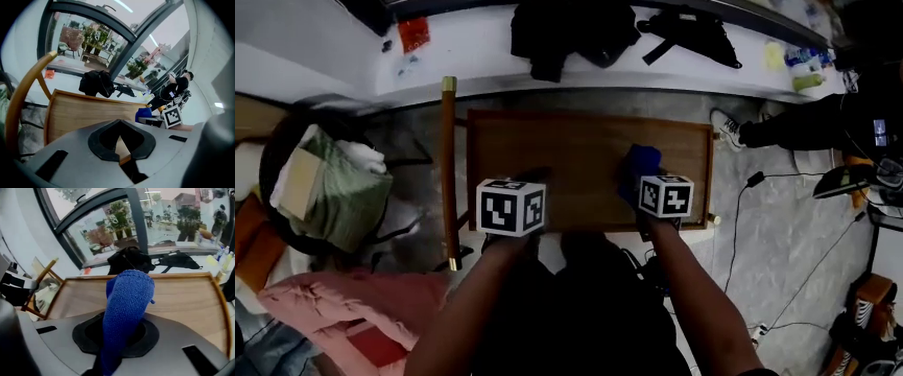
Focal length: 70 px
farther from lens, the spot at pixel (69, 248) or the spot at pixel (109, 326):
spot at pixel (69, 248)
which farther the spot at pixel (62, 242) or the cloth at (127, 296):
spot at pixel (62, 242)
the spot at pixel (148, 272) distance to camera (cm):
52
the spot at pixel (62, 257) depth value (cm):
65
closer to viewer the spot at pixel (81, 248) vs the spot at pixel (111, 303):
spot at pixel (111, 303)
